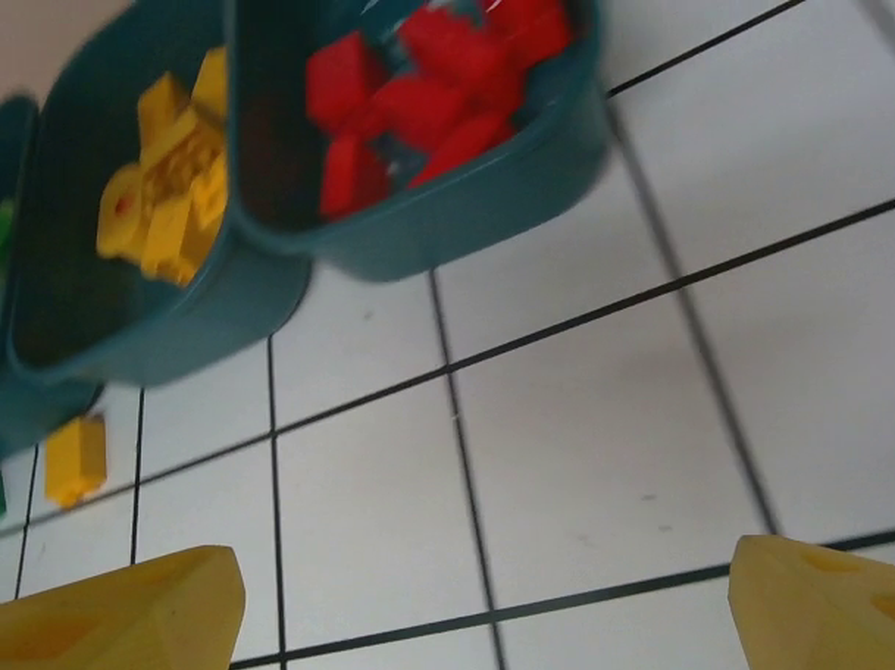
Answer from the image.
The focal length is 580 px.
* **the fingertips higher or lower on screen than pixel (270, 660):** higher
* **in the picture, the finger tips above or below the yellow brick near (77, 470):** below
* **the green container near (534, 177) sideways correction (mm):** 21 right
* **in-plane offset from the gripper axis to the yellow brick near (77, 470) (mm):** 223 left, 128 down
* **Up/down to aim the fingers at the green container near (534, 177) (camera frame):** up
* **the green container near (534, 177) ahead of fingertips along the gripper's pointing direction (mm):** 149
